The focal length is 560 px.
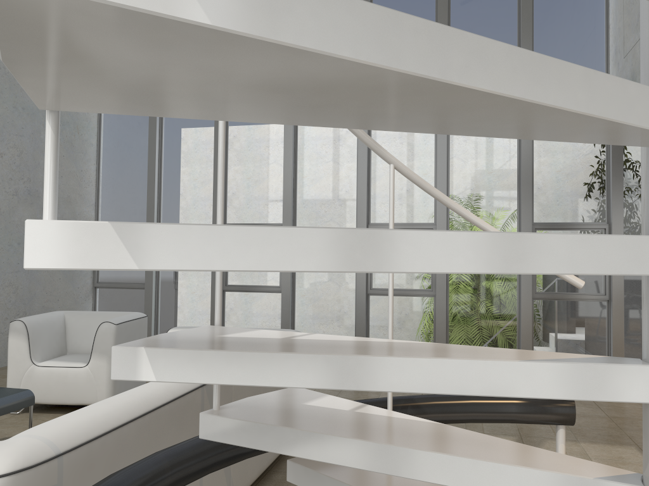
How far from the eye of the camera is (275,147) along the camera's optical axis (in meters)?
6.97

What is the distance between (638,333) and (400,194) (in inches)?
116

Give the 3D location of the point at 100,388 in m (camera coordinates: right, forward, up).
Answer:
(-1.63, 4.10, -1.06)

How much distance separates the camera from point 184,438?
6.58ft

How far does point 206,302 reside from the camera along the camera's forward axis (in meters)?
7.11

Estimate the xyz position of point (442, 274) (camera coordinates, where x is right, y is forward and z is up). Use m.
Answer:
(1.33, 6.34, -0.36)

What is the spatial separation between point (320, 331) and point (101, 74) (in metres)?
6.31

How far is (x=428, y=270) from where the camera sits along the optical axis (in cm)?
76

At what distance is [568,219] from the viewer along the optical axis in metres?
6.17

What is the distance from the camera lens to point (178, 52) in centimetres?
50

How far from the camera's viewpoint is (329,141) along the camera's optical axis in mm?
6819

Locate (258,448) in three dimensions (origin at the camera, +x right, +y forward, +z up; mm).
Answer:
(-143, 1229, -450)

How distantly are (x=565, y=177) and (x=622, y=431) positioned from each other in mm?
3112

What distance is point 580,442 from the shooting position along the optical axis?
3678 mm

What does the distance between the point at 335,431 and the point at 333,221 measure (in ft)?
18.5

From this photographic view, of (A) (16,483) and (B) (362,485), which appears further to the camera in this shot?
(B) (362,485)

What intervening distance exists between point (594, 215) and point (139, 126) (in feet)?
18.6

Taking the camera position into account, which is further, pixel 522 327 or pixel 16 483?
pixel 522 327

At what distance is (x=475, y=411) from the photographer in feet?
6.29

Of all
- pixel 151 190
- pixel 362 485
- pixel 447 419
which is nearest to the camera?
pixel 362 485

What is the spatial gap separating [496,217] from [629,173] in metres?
1.44

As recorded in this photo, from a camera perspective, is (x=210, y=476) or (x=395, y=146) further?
(x=395, y=146)

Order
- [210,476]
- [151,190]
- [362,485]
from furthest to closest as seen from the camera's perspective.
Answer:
[151,190]
[210,476]
[362,485]
